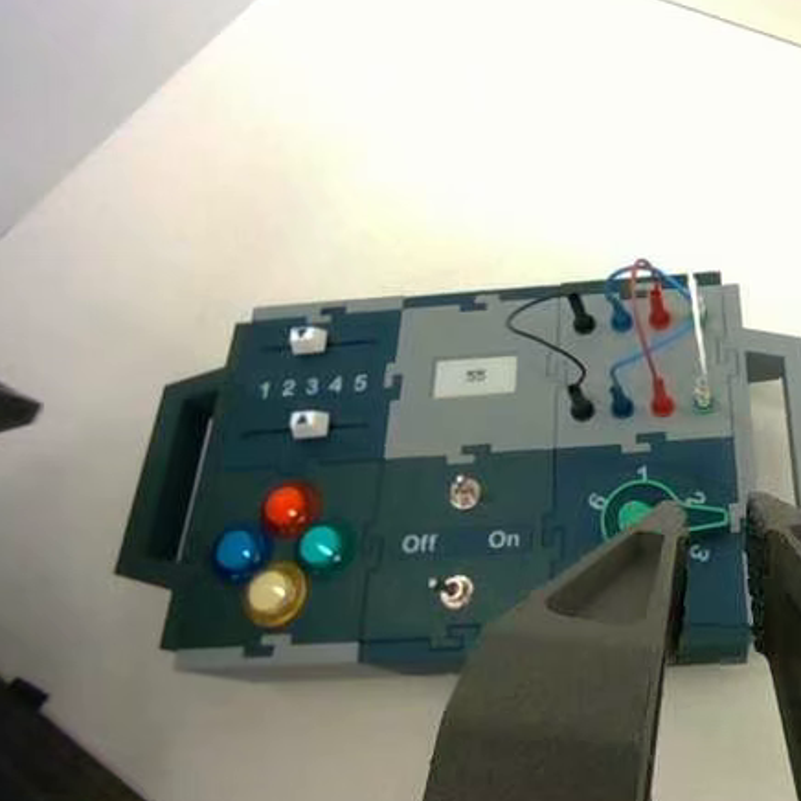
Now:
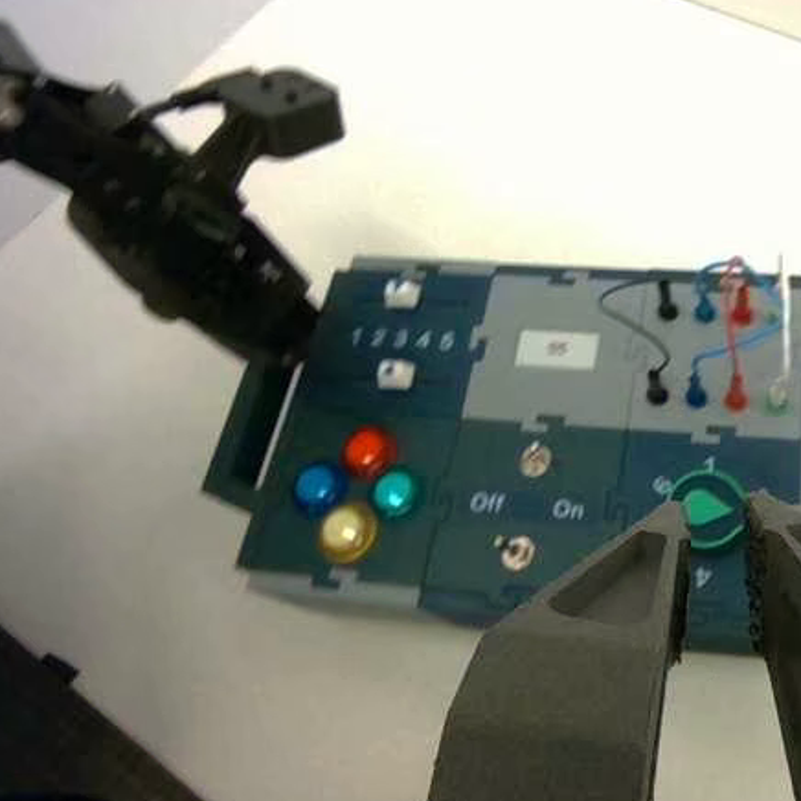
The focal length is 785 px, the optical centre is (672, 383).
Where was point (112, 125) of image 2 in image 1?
moved
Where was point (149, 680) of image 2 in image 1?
[125, 705]
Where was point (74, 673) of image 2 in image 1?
[43, 697]
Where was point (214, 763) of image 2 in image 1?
[190, 791]
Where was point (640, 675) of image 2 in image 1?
on the gripper
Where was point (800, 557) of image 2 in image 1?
on the gripper
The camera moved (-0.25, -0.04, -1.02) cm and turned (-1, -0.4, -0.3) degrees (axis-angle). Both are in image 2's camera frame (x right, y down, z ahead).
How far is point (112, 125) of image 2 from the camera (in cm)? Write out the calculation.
Match in image 1: it moved, so can't triangulate
Estimated depth ≈ 34.0 cm
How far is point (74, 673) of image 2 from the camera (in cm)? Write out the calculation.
Match in image 1: (43, 697)
Lens distortion: too large to triangulate
Estimated depth ≈ 50.2 cm
